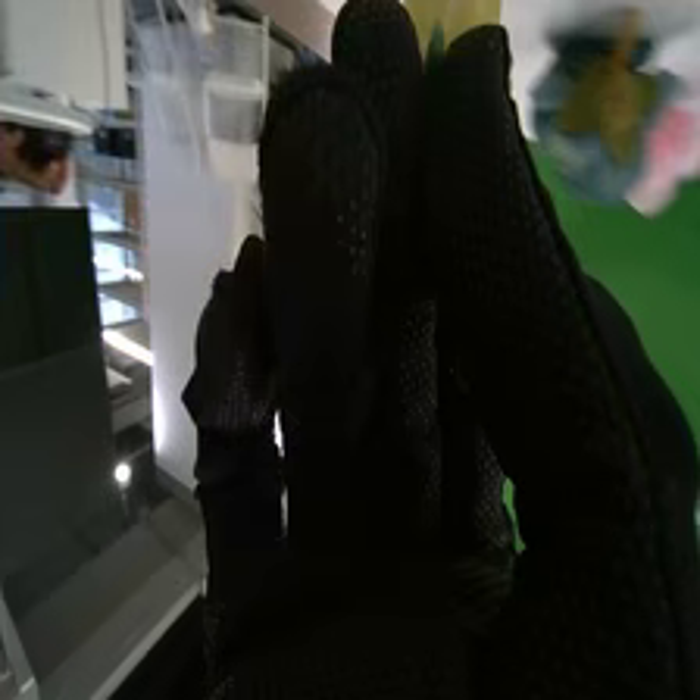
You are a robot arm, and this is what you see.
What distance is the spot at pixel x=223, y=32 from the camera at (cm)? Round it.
244 cm.
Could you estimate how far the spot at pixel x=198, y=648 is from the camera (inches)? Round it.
108 in.
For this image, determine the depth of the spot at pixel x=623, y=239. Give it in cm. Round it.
100 cm.
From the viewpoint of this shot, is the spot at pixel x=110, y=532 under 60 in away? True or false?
False.
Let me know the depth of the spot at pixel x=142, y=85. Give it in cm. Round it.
279 cm.
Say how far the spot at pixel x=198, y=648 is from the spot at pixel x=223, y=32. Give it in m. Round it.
2.59 m.
